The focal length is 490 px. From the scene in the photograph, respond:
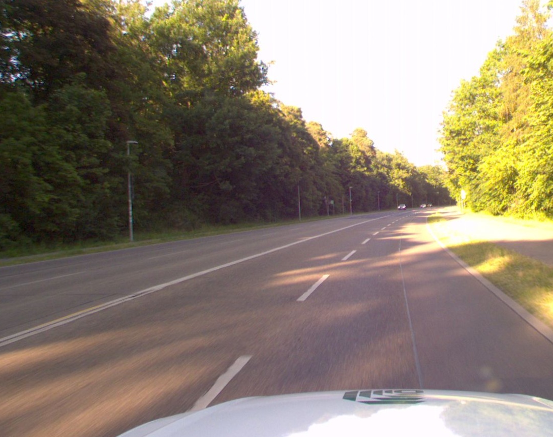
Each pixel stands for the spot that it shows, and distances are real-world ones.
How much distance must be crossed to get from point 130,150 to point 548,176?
22666 mm

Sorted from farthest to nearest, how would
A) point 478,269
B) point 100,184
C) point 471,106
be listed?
point 471,106 > point 100,184 > point 478,269

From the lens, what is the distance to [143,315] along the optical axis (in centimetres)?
777

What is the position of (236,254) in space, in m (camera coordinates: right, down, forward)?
(-1.15, 1.15, 16.76)

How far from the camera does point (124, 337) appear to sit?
6515 millimetres

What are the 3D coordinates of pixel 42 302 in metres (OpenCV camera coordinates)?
(-3.75, 1.36, 9.27)

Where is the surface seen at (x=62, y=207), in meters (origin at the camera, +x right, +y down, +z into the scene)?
(-8.79, -0.51, 23.43)

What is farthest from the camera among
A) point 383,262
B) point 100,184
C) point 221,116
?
point 221,116

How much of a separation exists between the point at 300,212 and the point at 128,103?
33.0 meters

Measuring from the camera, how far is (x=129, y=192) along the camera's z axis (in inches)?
1300

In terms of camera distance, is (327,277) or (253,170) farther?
(253,170)

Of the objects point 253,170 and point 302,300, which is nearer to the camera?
point 302,300

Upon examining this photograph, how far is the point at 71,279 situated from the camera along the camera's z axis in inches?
482

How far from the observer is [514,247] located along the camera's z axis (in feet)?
49.4

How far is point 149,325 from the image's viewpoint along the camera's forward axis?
6.99m

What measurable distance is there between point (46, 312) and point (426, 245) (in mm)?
13288

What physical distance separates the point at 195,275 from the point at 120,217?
68.8 feet

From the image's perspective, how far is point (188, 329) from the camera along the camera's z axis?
6.59m

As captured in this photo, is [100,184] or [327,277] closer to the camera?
[327,277]

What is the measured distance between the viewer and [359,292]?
8.47 meters

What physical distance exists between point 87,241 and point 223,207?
56.7 feet

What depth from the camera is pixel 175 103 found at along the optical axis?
41.2 m

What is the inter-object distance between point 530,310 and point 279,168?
1551 inches
